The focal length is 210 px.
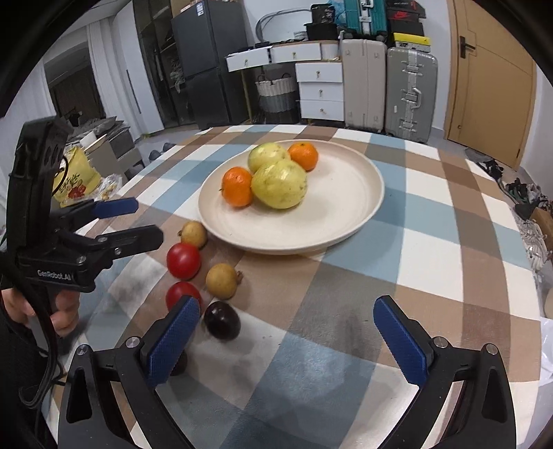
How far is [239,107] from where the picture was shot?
74.59 inches

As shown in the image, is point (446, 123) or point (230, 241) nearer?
point (230, 241)

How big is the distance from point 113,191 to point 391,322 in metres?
0.835

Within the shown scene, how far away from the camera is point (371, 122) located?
1.426 metres

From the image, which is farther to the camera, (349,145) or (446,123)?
(446,123)

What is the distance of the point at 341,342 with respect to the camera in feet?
0.450

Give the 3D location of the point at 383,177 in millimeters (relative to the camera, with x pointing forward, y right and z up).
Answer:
(266, 135, 86)

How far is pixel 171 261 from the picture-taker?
171 millimetres

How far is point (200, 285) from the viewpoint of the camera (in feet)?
0.601

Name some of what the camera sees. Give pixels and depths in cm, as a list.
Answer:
- dark purple fruit (222, 320): 13.6 cm
- back orange (303, 156): 26.1 cm
- wide cream plate (346, 193): 24.0 cm

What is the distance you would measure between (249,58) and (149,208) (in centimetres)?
186.0

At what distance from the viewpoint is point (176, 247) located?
17.7 centimetres

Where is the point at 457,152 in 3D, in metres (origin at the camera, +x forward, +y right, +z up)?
(1.339, 1.566, 0.792)

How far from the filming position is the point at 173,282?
189 mm

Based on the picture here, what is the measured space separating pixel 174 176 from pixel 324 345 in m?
0.376

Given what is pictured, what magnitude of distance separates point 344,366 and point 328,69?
1.797 m

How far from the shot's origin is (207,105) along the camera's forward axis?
1.887m

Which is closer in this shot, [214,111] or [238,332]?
[238,332]
